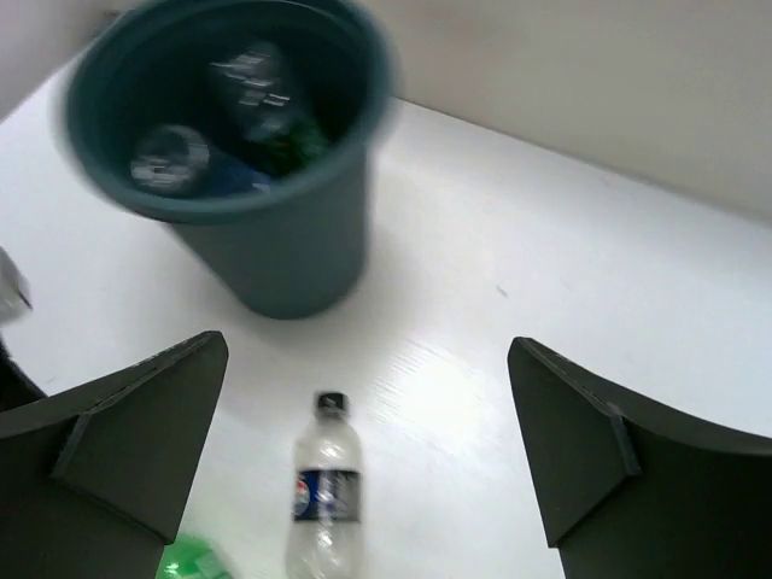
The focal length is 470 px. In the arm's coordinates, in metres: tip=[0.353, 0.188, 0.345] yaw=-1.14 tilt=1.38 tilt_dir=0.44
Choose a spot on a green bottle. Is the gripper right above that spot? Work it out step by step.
Green bottle: pixel (188, 557)
Where the gripper would land: (393, 481)
Error right in the image ≈ -0.161 m
Error up in the image ≈ -0.065 m
Image right, in the arm's axes = (cos(yaw), sin(yaw)) = (cos(-1.14), sin(-1.14)) = (0.418, -0.909)
Image up, in the arm's axes = (-sin(yaw), cos(yaw)) = (0.909, 0.418)
Move = error right × image right + error up × image up = -0.161 × (0.418, -0.909) + (-0.065) × (0.909, 0.418) = (-0.126, 0.119) m
New position = tip + move = (0.353, 0.188) + (-0.126, 0.119) = (0.227, 0.307) m
Length of the move = √((-0.126)² + 0.119²) = 0.173 m
Lined up (within 0.02 m)? 0.173 ≥ 0.02, so no
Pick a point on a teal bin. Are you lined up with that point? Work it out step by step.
Teal bin: pixel (287, 246)
Where the gripper would land: (393, 481)
Error right in the image ≈ -0.075 m
Error up in the image ≈ 0.146 m
Image right, in the arm's axes = (cos(yaw), sin(yaw)) = (cos(-1.14), sin(-1.14)) = (0.418, -0.909)
Image up, in the arm's axes = (-sin(yaw), cos(yaw)) = (0.909, 0.418)
Move = error right × image right + error up × image up = -0.075 × (0.418, -0.909) + 0.146 × (0.909, 0.418) = (0.101, 0.129) m
New position = tip + move = (0.353, 0.188) + (0.101, 0.129) = (0.454, 0.317) m
Length of the move = √(0.101² + 0.129²) = 0.164 m
Lined up (within 0.02 m)? 0.164 ≥ 0.02, so no
